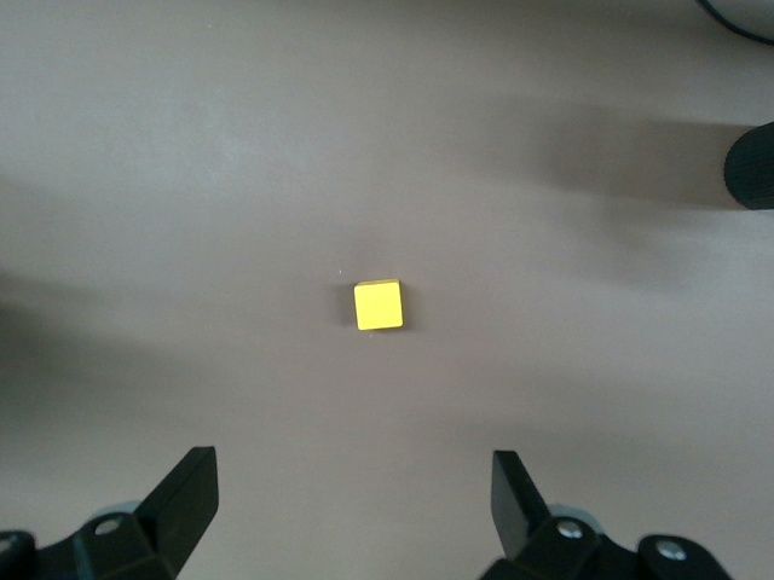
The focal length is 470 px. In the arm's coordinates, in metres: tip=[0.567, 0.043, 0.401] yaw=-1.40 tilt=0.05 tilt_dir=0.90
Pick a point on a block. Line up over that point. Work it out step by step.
Block: at (377, 299)
Going straight down, the gripper lands at: (387, 320)
Error right in the picture ≈ -0.010 m
Error up in the picture ≈ 0.023 m
Picture right, in the arm's axes = (cos(yaw), sin(yaw)) = (cos(-1.40), sin(-1.40)) = (0.170, -0.985)
Picture up, in the arm's axes = (-sin(yaw), cos(yaw)) = (0.985, 0.170)
Move = error right × picture right + error up × picture up = -0.010 × (0.170, -0.985) + 0.023 × (0.985, 0.170) = (0.021, 0.014) m
New position = tip + move = (0.567, 0.043) + (0.021, 0.014) = (0.588, 0.057) m
Distance to move = √(0.021² + 0.014²) = 0.025 m
Lined up before the move (within 0.02 m)? 0.025 ≥ 0.02, so no
